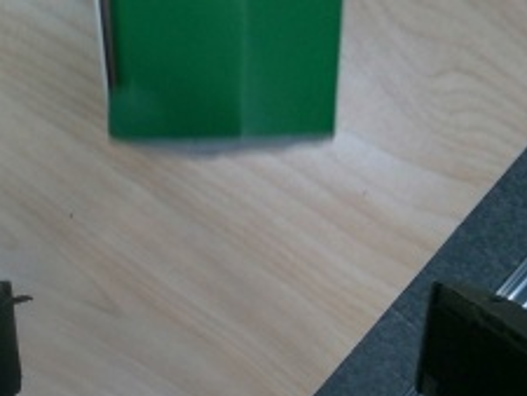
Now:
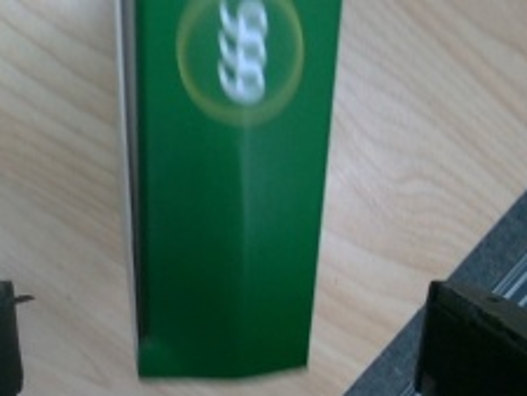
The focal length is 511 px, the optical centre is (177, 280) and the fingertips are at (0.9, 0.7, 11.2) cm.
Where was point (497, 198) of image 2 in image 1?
out of view
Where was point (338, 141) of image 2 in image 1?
[362, 26]
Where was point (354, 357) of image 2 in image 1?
[387, 281]
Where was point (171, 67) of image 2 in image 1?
out of view
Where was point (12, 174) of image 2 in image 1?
[4, 75]
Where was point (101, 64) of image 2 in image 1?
out of view
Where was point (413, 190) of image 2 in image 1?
[450, 87]
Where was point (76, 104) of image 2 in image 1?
out of view
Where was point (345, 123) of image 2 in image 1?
[372, 6]
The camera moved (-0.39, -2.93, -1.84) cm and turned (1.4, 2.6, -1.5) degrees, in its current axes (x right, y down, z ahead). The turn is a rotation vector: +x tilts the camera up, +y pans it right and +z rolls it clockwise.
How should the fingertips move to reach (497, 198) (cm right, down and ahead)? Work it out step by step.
Match in image 1: out of view, so can't triangulate
Estimated depth ~ 23.3 cm
Right of the camera ~ 14.8 cm
Down from the camera ~ -3.8 cm
Offset = (right, down, depth) - fingertips = (14.8, -3.8, 23.3) - (0.9, 0.7, 11.2) = (13.9, -4.5, 12.1) cm
Is that point where the fingertips would close? no
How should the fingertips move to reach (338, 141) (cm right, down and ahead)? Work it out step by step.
Match in image 1: (362, 26)
Lens distortion: small
With the camera's turn undone = (362, 26) rotated by (-1.4, -2.6, 1.5) degrees = (340, 50)
Parallax in y = 50 - 141 = -91 px
Pixels from centre = 50 - 280 = -230 px
Depth = (focal length * move down - pixels from centre * move ahead) / parallax = (511 * (-2.93) - (-230) * (-1.84)) / (-91) = (-1497.23 - 423.2) / (-91) = -1920.43 / (-91) = 21.1 cm
Right of the camera = (x - centre x) * depth / focal length = (338 - 177) * 21.1 / 511 = 6.6 cm
Down from the camera = (y - centre y) * depth / focal length = (141 - 280) * 21.1 / 511 = -5.7 cm
Offset = (right, down, depth) - fingertips = (6.6, -5.7, 21.1) - (0.9, 0.7, 11.2) = (5.7, -6.4, 9.9) cm
Is that point where the fingertips would close? no
